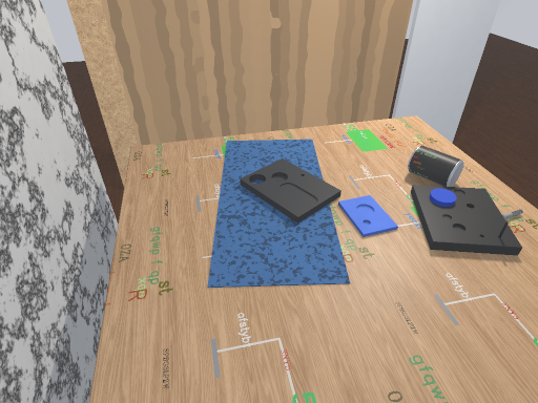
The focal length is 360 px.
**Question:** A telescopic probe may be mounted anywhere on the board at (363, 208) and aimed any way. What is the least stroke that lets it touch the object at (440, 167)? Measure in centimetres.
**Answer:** Roughly 15 centimetres

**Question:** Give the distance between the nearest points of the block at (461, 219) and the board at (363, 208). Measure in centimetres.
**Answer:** Roughly 5 centimetres

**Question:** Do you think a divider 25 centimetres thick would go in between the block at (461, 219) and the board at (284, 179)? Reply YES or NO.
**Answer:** NO

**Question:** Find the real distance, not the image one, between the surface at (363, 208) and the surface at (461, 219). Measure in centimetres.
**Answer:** Roughly 20 centimetres

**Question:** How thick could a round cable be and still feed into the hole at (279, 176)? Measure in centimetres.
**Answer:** Roughly 4 centimetres

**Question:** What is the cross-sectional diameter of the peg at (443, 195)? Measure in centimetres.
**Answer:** Roughly 5 centimetres

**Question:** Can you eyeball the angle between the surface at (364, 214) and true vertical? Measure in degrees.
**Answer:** Roughly 83 deg

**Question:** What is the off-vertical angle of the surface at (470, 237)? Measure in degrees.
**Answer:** Roughly 90 deg

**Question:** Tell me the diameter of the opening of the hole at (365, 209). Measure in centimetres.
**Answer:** Roughly 4 centimetres

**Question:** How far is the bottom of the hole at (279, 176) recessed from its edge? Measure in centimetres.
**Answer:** Roughly 1 centimetre

